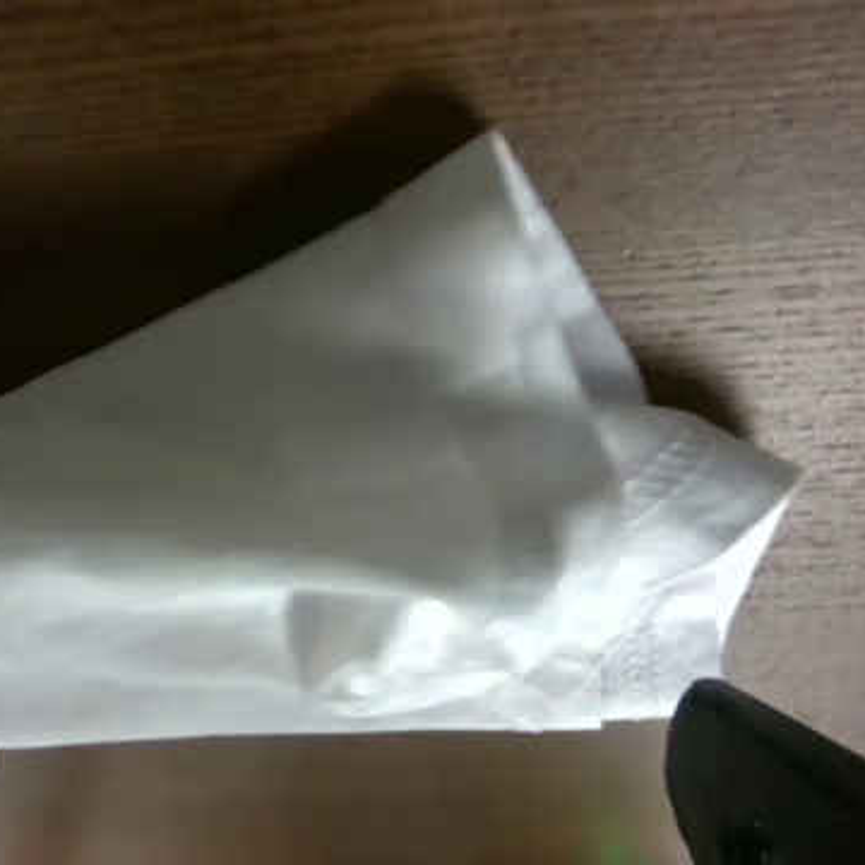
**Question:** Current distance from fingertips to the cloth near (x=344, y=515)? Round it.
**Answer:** The fingertips are 0.04 m from the cloth near (x=344, y=515).

